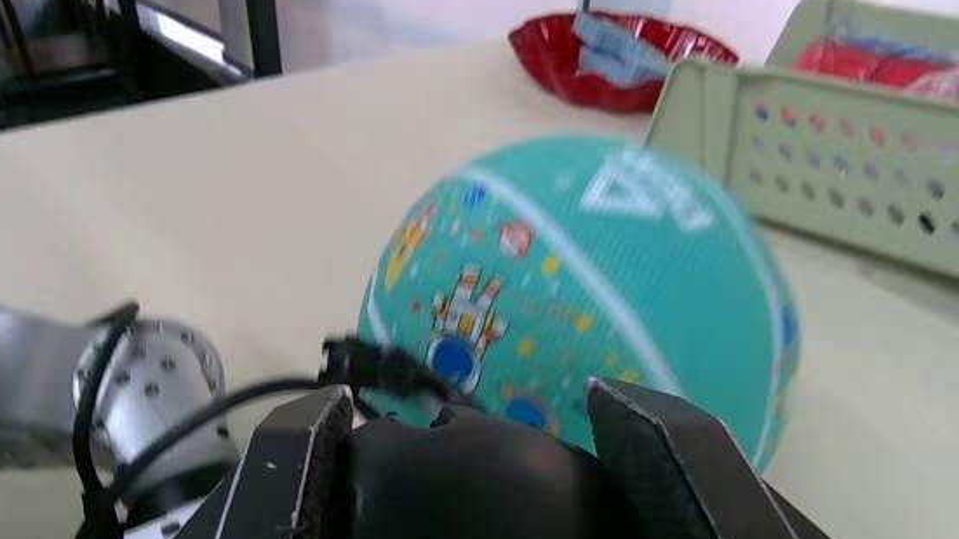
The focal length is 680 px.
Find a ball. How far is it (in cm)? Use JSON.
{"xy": [566, 263], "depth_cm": 21.7}
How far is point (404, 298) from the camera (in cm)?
24.3
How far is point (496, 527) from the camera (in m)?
0.071
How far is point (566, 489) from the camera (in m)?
0.075
